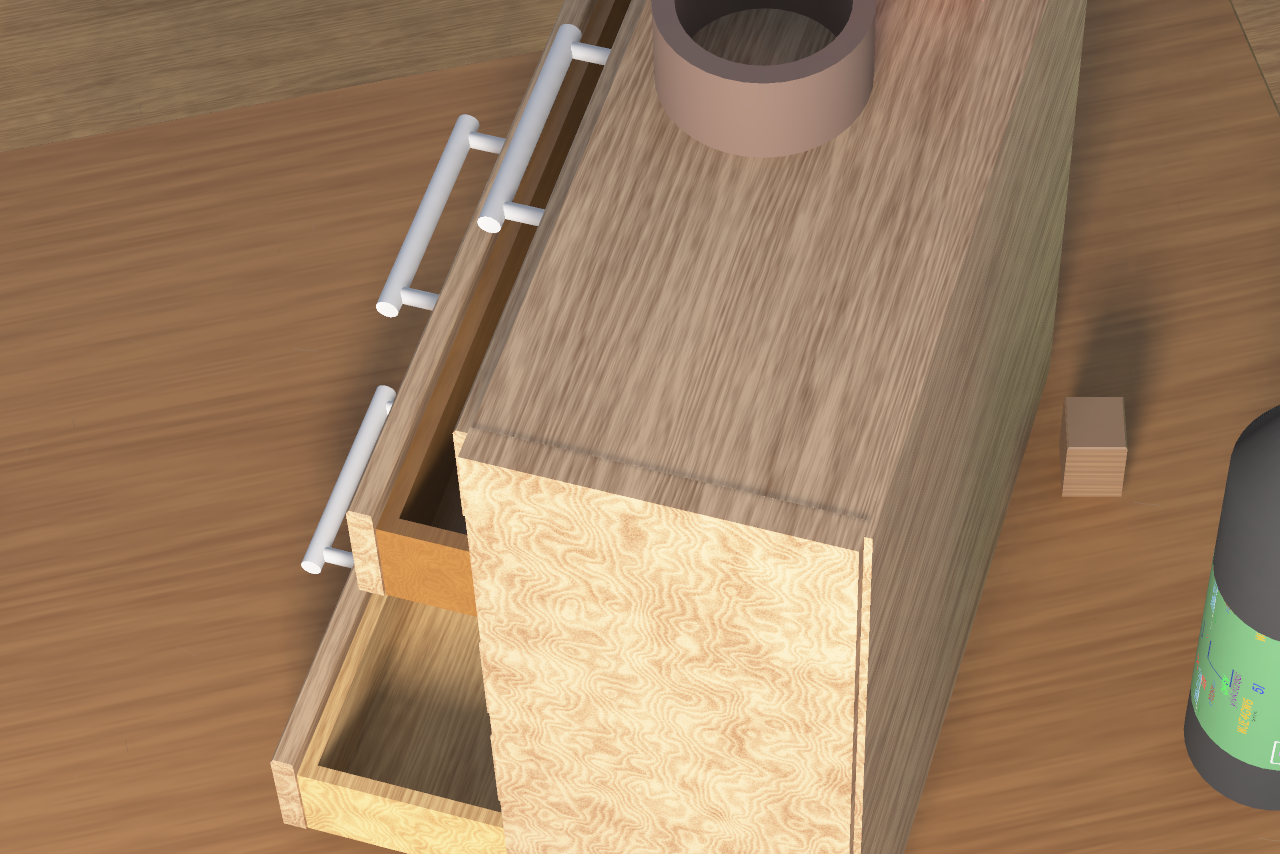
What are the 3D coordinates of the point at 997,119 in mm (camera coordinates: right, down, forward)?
(154, -132, 1562)

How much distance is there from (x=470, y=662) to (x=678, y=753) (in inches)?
11.67

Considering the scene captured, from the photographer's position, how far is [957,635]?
1.843 m

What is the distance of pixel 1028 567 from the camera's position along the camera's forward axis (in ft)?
6.321

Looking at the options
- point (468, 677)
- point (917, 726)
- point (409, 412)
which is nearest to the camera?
point (409, 412)

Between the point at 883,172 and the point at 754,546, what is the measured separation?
0.191 m

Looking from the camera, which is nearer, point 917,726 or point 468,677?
point 917,726

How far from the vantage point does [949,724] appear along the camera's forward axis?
187.2cm

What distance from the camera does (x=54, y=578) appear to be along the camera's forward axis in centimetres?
194.2

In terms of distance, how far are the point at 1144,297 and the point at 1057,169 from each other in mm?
245

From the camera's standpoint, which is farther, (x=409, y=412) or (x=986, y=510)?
(x=986, y=510)

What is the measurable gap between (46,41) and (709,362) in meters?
1.796

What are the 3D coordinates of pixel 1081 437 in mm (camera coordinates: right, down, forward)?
(233, 6, 1919)

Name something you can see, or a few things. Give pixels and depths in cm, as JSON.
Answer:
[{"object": "block", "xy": [1093, 446], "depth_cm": 191.5}]

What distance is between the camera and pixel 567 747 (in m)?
1.631

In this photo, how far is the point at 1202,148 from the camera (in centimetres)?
209.1

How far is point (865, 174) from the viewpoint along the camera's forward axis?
1546 millimetres

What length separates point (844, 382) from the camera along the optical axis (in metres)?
1.482
